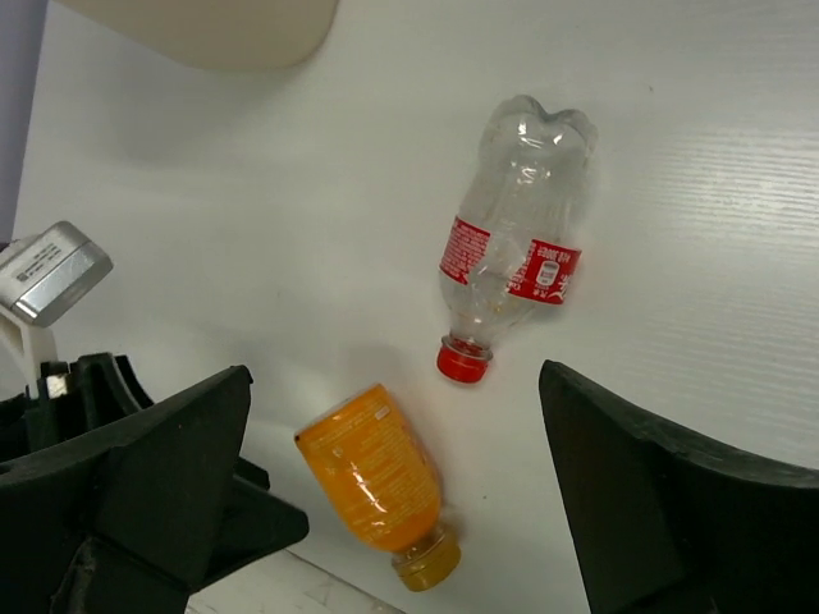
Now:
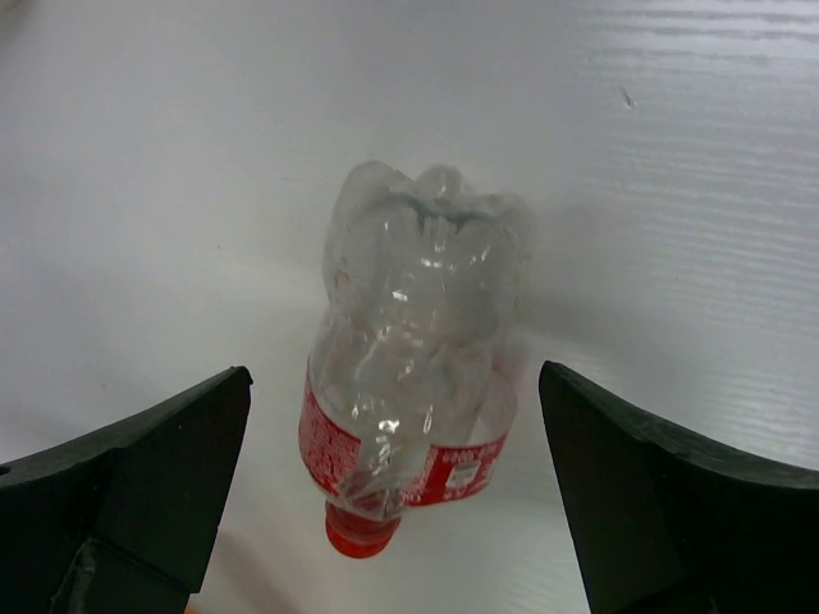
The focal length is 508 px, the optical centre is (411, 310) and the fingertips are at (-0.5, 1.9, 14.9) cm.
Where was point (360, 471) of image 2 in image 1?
[487, 259]
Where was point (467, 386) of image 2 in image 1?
[556, 203]
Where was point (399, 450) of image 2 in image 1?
[513, 242]
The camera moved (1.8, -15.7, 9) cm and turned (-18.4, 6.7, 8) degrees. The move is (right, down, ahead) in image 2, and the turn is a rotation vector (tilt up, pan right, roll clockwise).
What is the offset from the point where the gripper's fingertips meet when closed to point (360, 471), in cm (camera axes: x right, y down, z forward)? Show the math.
In image 1: (487, 259)
Lens distortion: small
Without the rotation = (487, 259) rotated by (18.4, -6.7, -8) degrees = (410, 77)
Disparity in y = 77 − 471 = -394 px
Pixels from centre = 77 − 310 = -233 px
Depth = (focal length × move down − pixels from centre × move ahead) ÷ disparity = (508 × (-15.7) − (-233) × 9) ÷ (-394) = (-7975.6 − (-2097)) ÷ (-394) = -5878.6 ÷ (-394) = 14.9 cm
Right of the camera = (x − centre x) × depth ÷ focal length = (360 − 411) × 14.9 ÷ 508 = -1.5 cm
Down from the camera = (y − centre y) × depth ÷ focal length = (471 − 310) × 14.9 ÷ 508 = 4.7 cm
Offset = (right, down, depth) − fingertips = (-1.5, 4.7, 14.9) − (-0.5, 1.9, 14.9) = (-1.0, 2.8, 0.0) cm
Between the fingers? maybe
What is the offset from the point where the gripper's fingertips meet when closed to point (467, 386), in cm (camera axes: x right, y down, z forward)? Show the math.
In image 1: (556, 203)
Lens distortion: small
Without the rotation = (556, 203) rotated by (18.4, -6.7, -8) degrees = (478, 1)
Disparity in y = 1 − 386 = -385 px
Pixels from centre = 1 − 310 = -309 px
Depth = (focal length × move down − pixels from centre × move ahead) ÷ disparity = (508 × (-15.7) − (-309) × 9) ÷ (-385) = (-7975.6 − (-2781)) ÷ (-385) = -5194.6 ÷ (-385) = 13.5 cm
Right of the camera = (x − centre x) × depth ÷ focal length = (467 − 411) × 13.5 ÷ 508 = 1.5 cm
Down from the camera = (y − centre y) × depth ÷ focal length = (386 − 310) × 13.5 ÷ 508 = 2.0 cm
Offset = (right, down, depth) − fingertips = (1.5, 2.0, 13.5) − (-0.5, 1.9, 14.9) = (2.0, 0.1, -1.4) cm
Between the fingers? maybe
